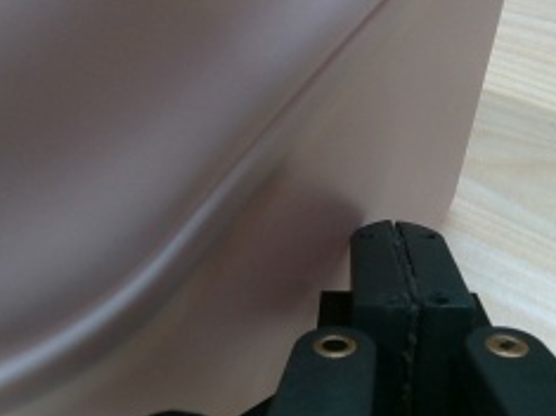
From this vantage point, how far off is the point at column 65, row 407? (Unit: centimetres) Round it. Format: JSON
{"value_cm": 8}
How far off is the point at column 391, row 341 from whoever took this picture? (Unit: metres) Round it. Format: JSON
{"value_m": 0.08}
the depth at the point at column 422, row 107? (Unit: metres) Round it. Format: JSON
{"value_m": 0.12}
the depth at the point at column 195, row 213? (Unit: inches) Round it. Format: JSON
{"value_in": 3}
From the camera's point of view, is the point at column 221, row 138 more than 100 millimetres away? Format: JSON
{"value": false}
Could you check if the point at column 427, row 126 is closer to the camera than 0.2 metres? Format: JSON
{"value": true}
